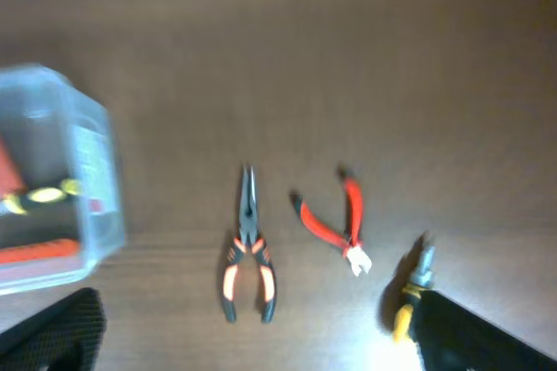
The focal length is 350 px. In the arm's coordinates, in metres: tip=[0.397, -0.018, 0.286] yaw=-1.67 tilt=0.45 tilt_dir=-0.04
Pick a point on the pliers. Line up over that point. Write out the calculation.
Pliers: at (250, 240)
Going straight down, the gripper lands at: (265, 218)
Offset right in the picture ≈ -0.017 m
Offset up in the picture ≈ -0.024 m
Picture right, in the arm's axes = (cos(yaw), sin(yaw)) = (cos(-1.67), sin(-1.67)) = (-0.099, -0.995)
Picture up, in the arm's axes = (-sin(yaw), cos(yaw)) = (0.995, -0.099)
Move = offset right × picture right + offset up × picture up = -0.017 × (-0.099, -0.995) + (-0.024) × (0.995, -0.099) = (-0.022, 0.019) m
New position = tip + move = (0.397, -0.018) + (-0.022, 0.019) = (0.375, 0.001) m
Distance to move = √((-0.022)² + 0.019²) = 0.029 m
Lined up already (within 0.02 m)? 0.029 ≥ 0.02, so no
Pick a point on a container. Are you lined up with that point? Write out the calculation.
Container: at (49, 122)
Going straight down, the gripper lands at: (265, 218)
Offset right in the picture ≈ -0.250 m
Offset up in the picture ≈ 0.108 m
Picture right, in the arm's axes = (cos(yaw), sin(yaw)) = (cos(-1.67), sin(-1.67)) = (-0.099, -0.995)
Picture up, in the arm's axes = (-sin(yaw), cos(yaw)) = (0.995, -0.099)
Move = offset right × picture right + offset up × picture up = -0.250 × (-0.099, -0.995) + 0.108 × (0.995, -0.099) = (0.132, 0.238) m
New position = tip + move = (0.397, -0.018) + (0.132, 0.238) = (0.529, 0.220) m
Distance to move = √(0.132² + 0.238²) = 0.272 m
Lined up (within 0.02 m)? 0.272 ≥ 0.02, so no
